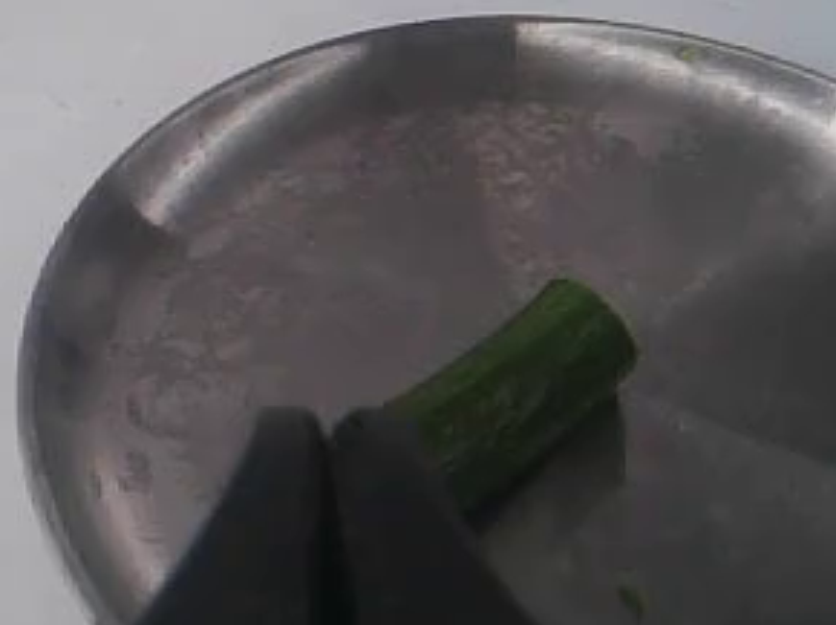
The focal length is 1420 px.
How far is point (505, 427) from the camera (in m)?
0.298
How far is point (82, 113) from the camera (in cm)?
40.9
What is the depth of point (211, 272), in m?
0.353
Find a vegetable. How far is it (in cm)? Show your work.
Pixel: (520, 390)
Opposite edges: (483, 338), (562, 445)
Size in the image = sqrt((562 - 483)^2 + (445 - 338)^2) = 133 px
Real size: about 2.8 cm
Distance = focal length * real size / size in the image = 1420 * 2.8 / 133 = 29.9 cm
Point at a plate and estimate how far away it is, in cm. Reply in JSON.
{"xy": [831, 344], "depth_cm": 33.6}
